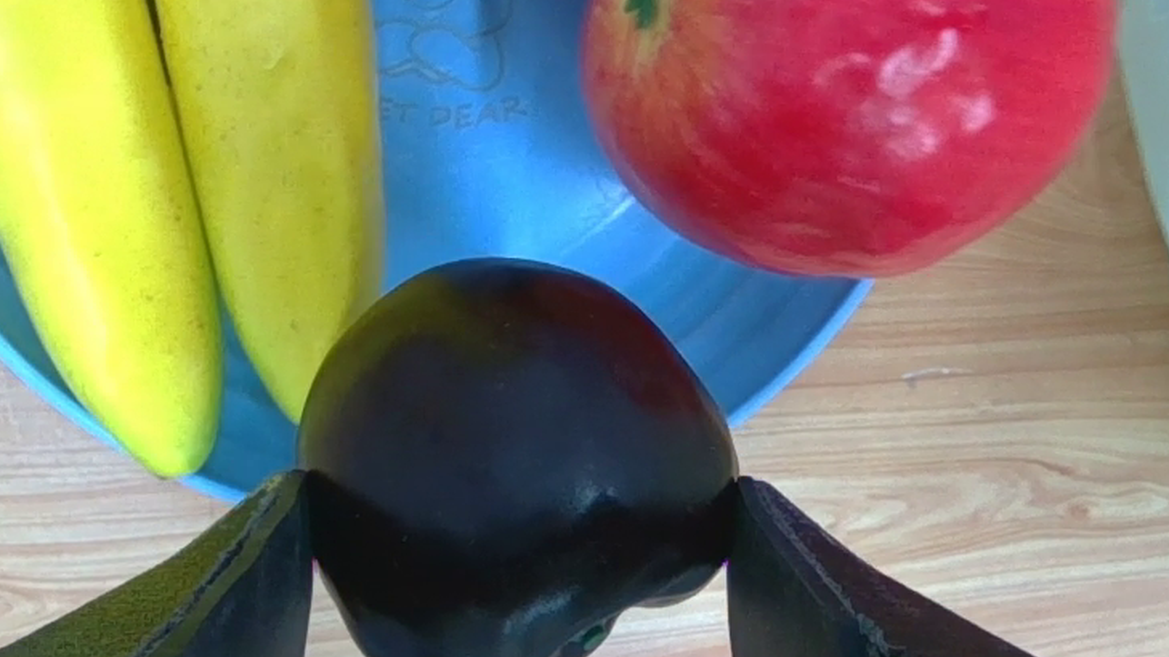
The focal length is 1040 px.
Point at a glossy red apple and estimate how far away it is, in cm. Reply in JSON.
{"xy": [852, 28], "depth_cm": 14.0}
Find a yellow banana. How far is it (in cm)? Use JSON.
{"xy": [106, 76], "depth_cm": 15.9}
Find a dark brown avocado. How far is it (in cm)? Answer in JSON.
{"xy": [515, 471], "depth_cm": 12.8}
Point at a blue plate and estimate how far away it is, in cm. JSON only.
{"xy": [467, 148], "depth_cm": 20.9}
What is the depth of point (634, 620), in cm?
26.2
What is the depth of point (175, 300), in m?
0.174
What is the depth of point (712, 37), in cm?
14.8
